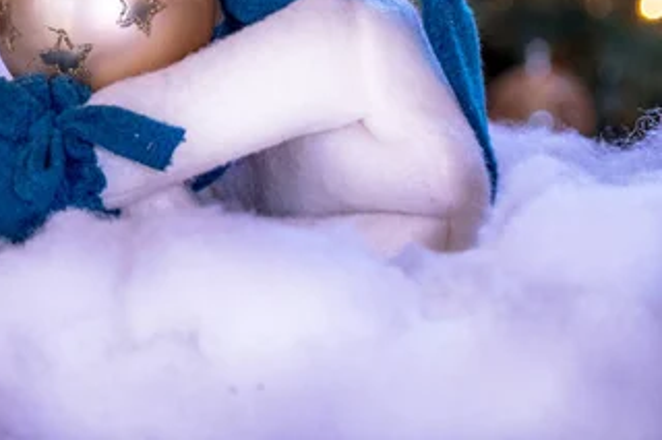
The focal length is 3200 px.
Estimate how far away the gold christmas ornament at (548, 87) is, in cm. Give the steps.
Edge pixels: (488, 98), (591, 98)
Physical span ≈ 5.5 cm
Span in the image = 591 − 488 = 103 px
Depth = focal length × physical span / span in the image = 3200 × 5.5 / 103 = 170.9 cm
